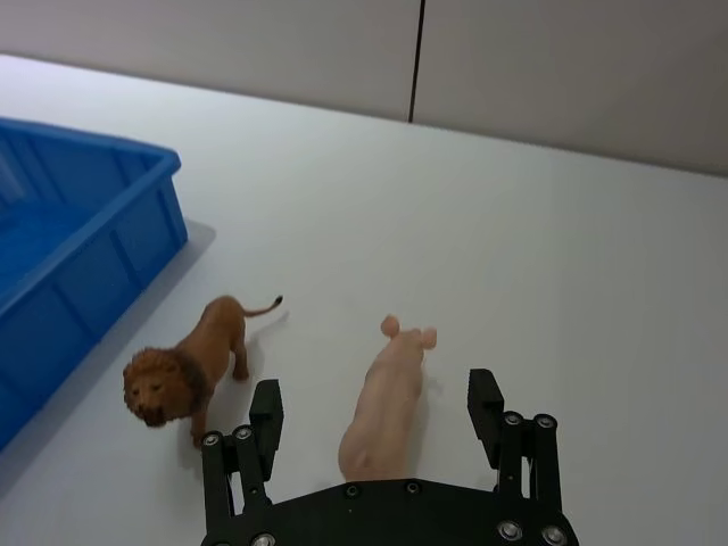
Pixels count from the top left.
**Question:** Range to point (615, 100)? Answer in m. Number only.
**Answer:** 0.421

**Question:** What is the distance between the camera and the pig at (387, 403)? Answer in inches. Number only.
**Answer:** 8.2

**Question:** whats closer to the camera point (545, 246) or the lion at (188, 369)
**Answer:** lion at (188, 369)

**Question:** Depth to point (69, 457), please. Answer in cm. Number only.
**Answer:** 22.8

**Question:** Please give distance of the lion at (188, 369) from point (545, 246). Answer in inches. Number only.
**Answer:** 11.1

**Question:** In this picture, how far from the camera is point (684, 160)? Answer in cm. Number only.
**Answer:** 43.7

